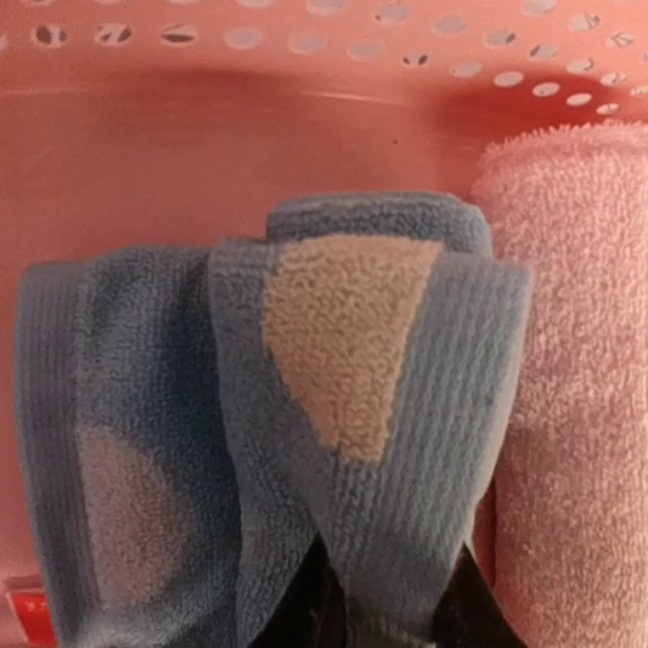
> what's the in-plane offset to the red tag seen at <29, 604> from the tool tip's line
The offset is 90 mm left and 18 mm down.
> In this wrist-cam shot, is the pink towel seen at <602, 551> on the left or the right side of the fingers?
From what I can see, right.
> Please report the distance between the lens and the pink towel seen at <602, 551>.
About 95 mm.
